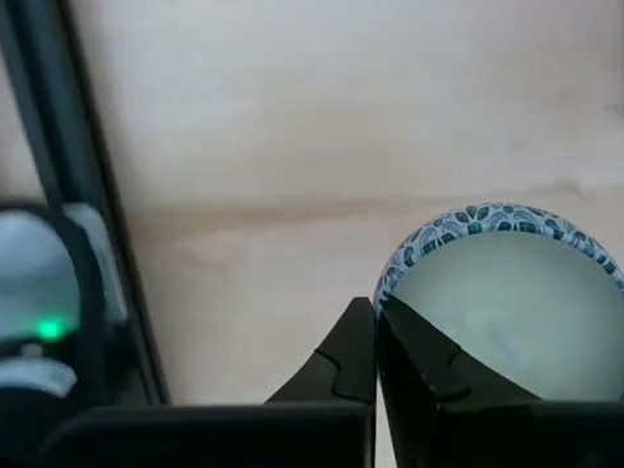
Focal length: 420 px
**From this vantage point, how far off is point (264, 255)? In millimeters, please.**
Somewhere near 199 mm.

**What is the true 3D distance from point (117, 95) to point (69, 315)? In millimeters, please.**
Close to 92 mm.

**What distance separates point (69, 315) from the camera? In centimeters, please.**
It's roughly 17.5 cm from the lens.

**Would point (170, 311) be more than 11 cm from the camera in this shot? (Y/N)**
Y.

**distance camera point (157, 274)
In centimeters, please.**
Looks like 20.0 cm.

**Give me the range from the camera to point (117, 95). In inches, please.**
I'd say 6.8 in.

